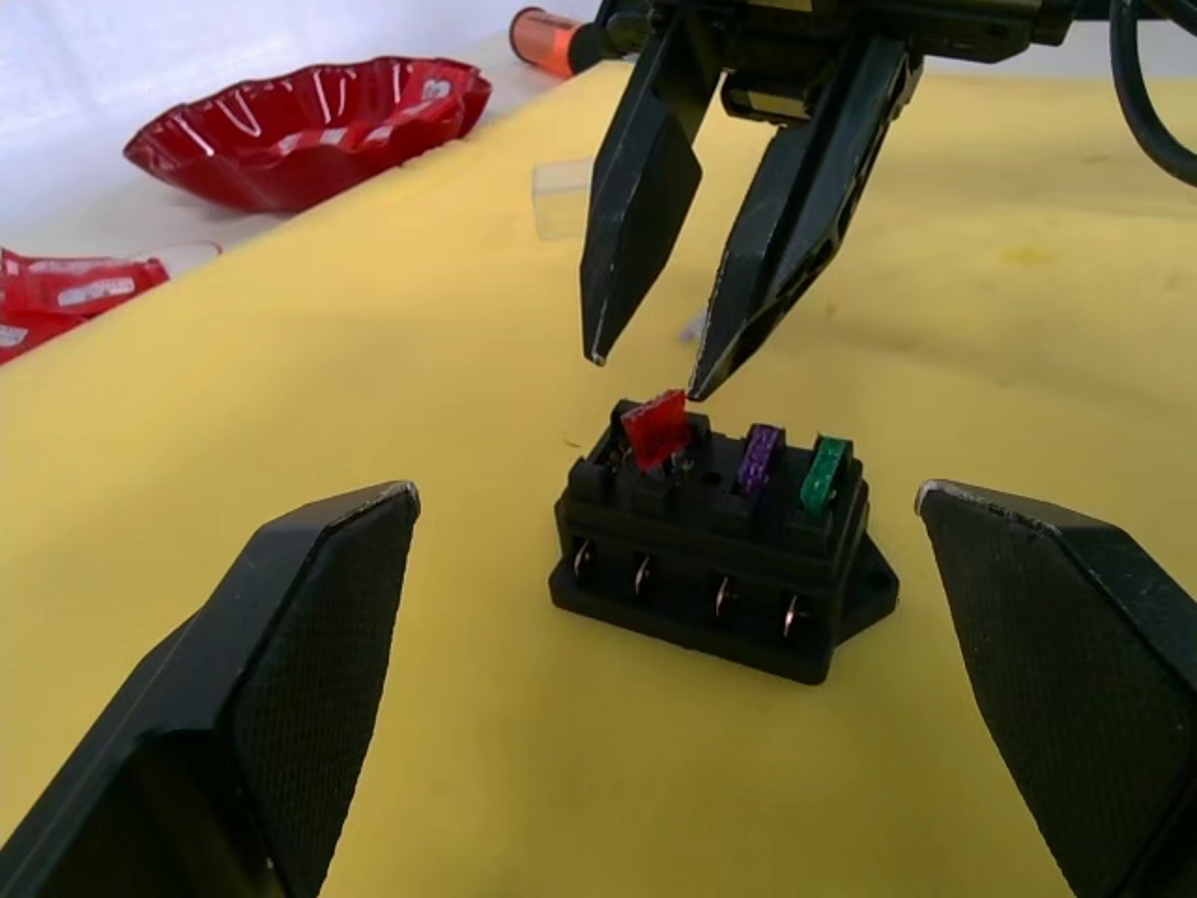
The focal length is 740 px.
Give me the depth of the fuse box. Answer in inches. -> 6 in
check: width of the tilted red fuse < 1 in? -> yes
